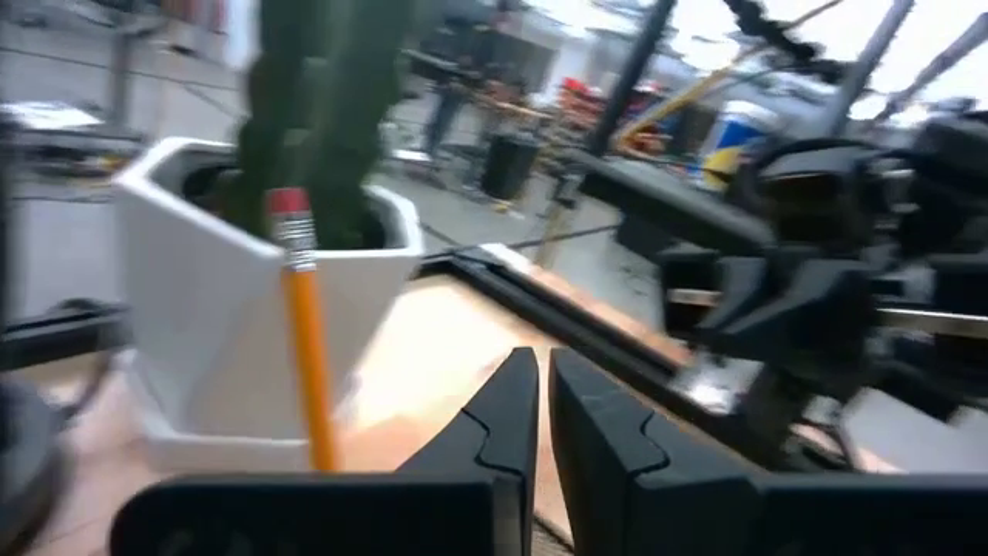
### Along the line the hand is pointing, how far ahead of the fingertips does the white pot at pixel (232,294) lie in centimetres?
9.8

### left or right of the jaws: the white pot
left

